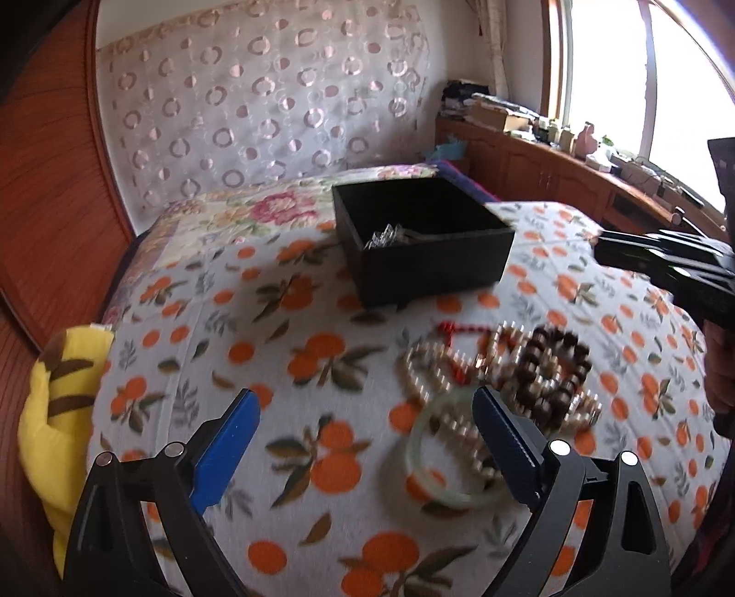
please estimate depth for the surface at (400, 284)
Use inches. 8.1
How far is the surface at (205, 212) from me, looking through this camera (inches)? 39.3
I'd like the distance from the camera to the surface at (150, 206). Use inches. 59.8
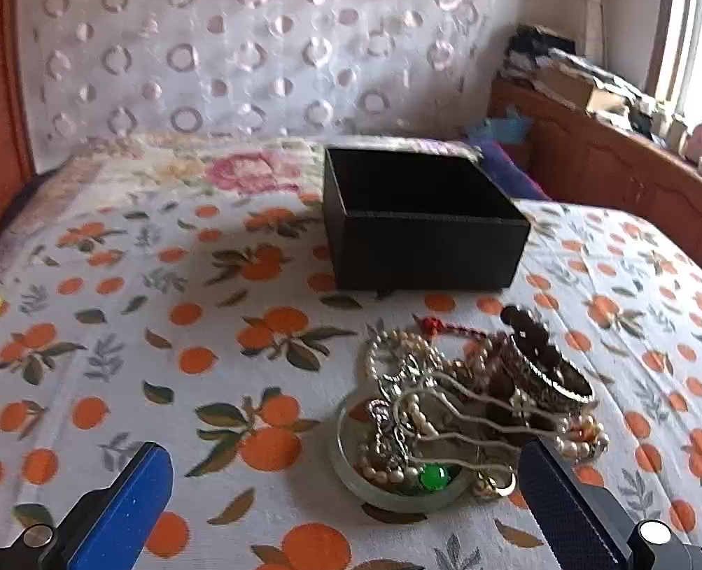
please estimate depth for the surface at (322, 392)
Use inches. 8.4
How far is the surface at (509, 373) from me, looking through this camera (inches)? 8.0
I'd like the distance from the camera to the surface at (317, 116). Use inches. 81.2
